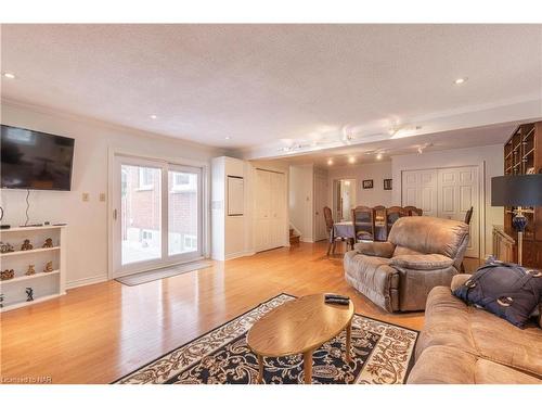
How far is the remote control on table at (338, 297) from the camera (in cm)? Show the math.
Edges: (324, 296), (348, 297)
True size ≈ 19.8 cm
Size in pixels = √((348 − 324)² + (297 − 296)²) = 24 px
Focal length ≈ 260 px
Depth = focal length × true size / size in pixels = 260 × 19.8 / 24 = 214.5 cm
